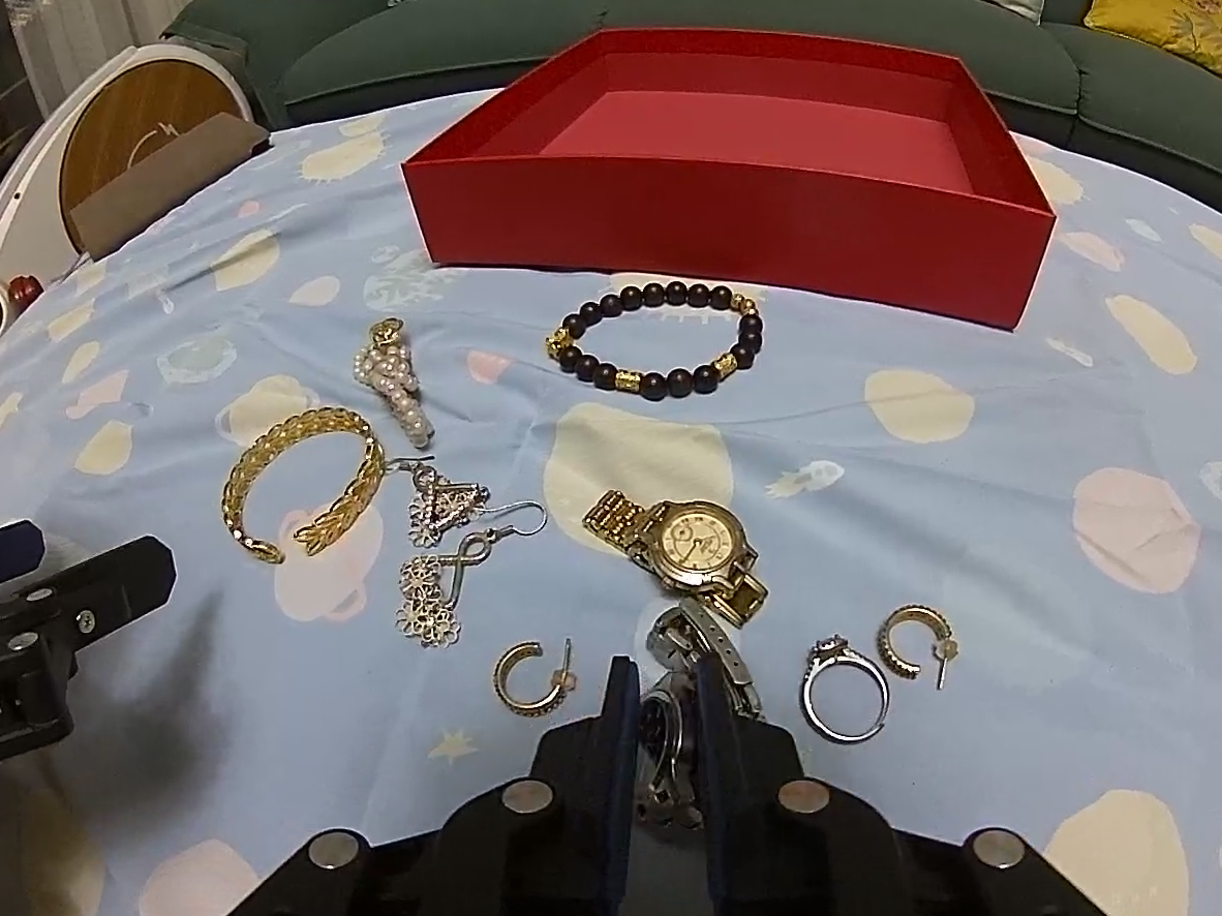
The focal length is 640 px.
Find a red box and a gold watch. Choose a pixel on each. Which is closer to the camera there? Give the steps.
Red box: at (816, 115), depth ~ 33.0 cm
Gold watch: at (695, 544), depth ~ 14.6 cm
Depths: 14.6 < 33.0
Closer to the camera: gold watch
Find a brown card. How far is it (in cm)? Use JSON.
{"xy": [195, 148], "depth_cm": 42.5}
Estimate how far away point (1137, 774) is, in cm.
10.9
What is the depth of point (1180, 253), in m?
0.241
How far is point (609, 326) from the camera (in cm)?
21.2
